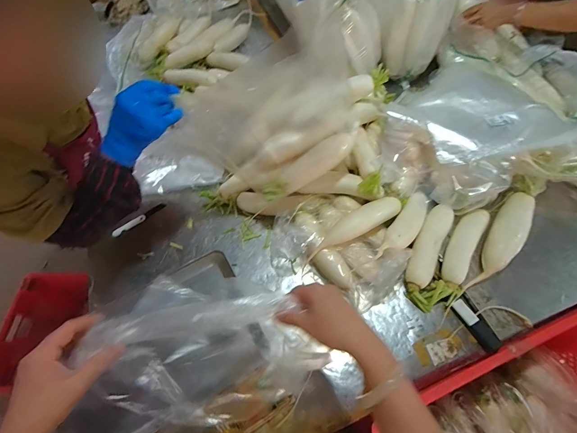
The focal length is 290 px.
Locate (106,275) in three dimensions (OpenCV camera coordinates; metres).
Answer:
(-0.456, 0.147, 0.743)

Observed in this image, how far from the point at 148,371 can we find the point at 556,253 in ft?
2.86

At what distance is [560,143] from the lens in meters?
0.63

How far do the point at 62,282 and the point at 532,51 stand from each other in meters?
1.93

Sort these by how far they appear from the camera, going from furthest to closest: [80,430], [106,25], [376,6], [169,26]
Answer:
[106,25]
[169,26]
[376,6]
[80,430]

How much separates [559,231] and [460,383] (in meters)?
0.47

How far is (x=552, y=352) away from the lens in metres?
0.76

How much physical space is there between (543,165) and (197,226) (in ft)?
2.77

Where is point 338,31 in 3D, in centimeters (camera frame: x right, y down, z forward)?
(14.6, -53.6, 83.0)

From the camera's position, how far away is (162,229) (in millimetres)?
814

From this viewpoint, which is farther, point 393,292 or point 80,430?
point 393,292

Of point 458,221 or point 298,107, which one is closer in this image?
point 458,221

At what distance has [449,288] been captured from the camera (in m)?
0.63

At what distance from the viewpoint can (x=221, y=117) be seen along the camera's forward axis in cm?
87.4

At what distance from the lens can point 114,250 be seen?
778mm

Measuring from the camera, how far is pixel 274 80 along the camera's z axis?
37.48 inches

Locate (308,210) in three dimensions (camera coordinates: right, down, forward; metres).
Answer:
(0.049, -0.015, 0.715)

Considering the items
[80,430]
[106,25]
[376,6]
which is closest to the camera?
[80,430]

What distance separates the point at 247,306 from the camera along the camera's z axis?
406 millimetres

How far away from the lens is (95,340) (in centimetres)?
37.2

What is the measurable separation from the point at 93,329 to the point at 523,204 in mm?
876

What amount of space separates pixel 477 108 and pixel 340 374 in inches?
27.18

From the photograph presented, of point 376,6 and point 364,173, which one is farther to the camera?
point 376,6
